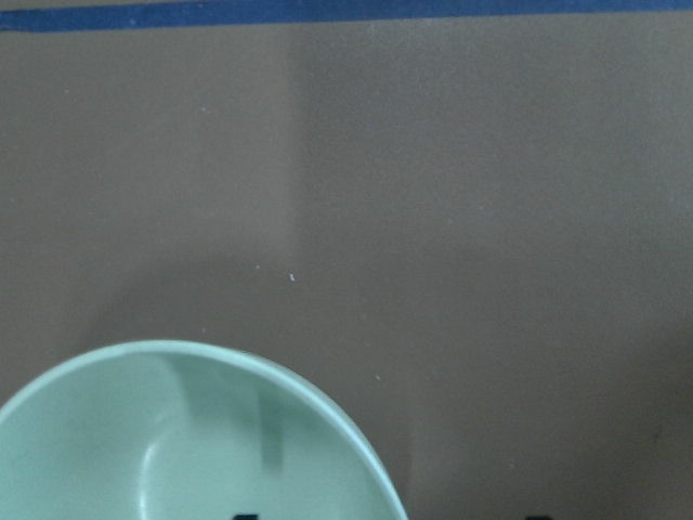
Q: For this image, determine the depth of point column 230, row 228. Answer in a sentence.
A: I'd say 18.7 cm.
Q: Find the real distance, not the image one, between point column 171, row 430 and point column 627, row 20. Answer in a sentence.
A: It comes to 21.3 cm.
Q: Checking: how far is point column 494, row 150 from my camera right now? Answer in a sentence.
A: The camera is 17.5 cm from point column 494, row 150.
